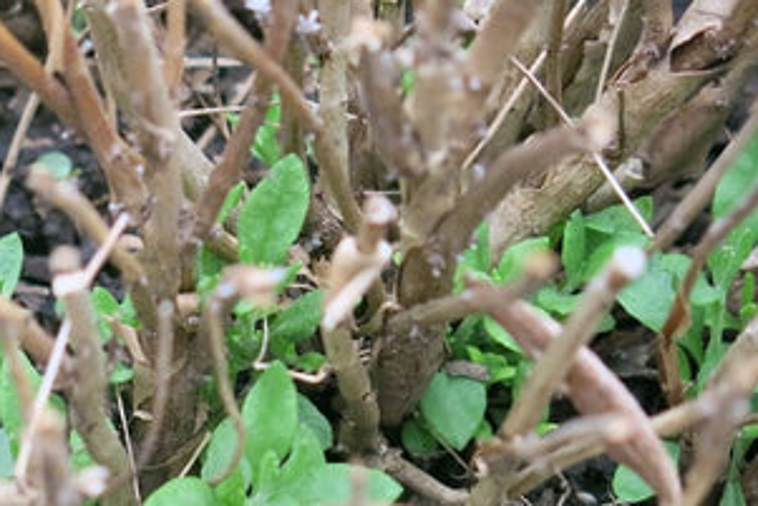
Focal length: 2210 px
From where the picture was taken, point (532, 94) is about 66.8 cm away.
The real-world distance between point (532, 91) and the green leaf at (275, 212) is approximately 10.7 cm.
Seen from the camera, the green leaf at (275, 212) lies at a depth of 60.7 cm.
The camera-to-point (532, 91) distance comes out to 66.8 cm.
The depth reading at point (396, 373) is 64.0 cm.
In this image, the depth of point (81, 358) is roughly 55.8 cm.
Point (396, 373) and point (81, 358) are 11.7 cm apart.
